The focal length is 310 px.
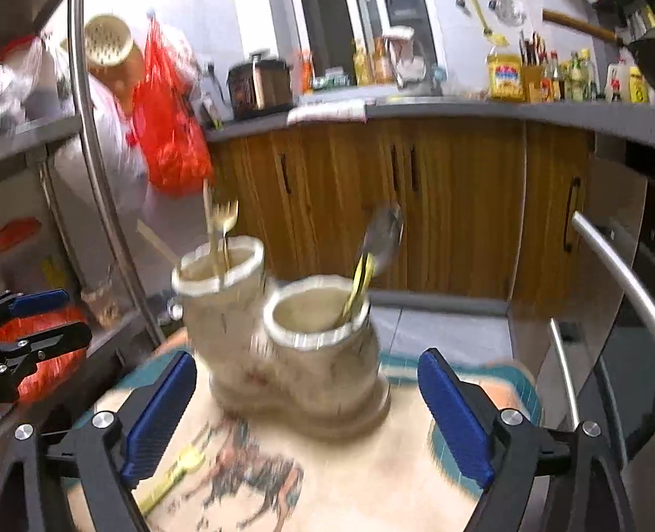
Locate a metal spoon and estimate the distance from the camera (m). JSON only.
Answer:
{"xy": [382, 240], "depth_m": 0.226}

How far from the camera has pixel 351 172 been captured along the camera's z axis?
103.4 cm

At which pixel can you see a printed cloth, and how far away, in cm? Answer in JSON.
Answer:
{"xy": [359, 498], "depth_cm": 19.3}

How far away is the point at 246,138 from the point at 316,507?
3.823ft

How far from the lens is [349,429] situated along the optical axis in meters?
0.236

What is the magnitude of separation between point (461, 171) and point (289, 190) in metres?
0.618

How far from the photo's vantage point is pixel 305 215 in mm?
1177

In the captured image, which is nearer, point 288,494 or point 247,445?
point 288,494

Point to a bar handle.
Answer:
[649,306]

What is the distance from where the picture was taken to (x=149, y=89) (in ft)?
2.347

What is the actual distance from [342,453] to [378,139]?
3.036ft

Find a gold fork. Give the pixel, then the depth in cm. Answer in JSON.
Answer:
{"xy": [222, 223], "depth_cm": 28.0}

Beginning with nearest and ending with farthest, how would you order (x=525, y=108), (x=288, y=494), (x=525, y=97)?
(x=288, y=494)
(x=525, y=108)
(x=525, y=97)

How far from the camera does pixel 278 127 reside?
3.349 feet

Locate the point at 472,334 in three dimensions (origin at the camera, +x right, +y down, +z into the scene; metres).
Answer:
(0.537, 0.247, 1.047)

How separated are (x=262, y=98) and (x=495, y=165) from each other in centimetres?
90.3

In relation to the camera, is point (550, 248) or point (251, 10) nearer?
point (550, 248)

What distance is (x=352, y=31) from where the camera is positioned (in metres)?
1.339

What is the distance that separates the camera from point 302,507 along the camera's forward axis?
0.621 feet

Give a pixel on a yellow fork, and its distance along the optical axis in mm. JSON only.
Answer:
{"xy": [173, 478], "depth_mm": 210}

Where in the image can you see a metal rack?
(3, 142)

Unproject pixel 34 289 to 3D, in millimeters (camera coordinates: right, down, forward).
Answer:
(-649, 48, 467)

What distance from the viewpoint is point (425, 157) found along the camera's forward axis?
924 millimetres
